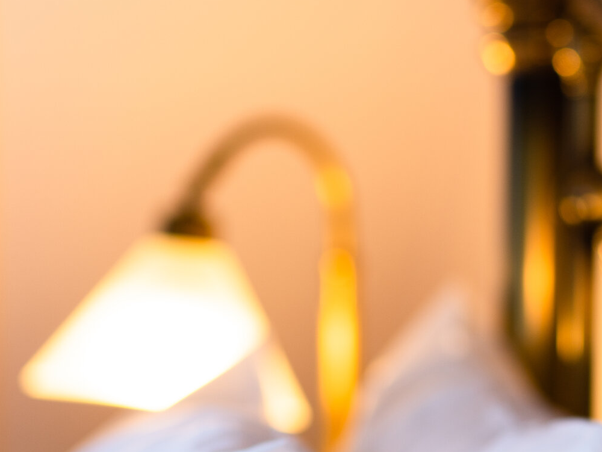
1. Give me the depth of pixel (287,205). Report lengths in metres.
1.53 m
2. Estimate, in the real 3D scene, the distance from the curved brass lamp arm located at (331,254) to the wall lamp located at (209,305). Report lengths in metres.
0.17 m
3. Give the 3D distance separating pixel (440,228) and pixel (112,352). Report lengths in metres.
0.61 m
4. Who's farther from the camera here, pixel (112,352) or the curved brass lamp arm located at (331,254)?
the curved brass lamp arm located at (331,254)
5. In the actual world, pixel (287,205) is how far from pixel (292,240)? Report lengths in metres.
0.04 m
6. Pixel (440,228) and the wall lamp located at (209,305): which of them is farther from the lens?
pixel (440,228)
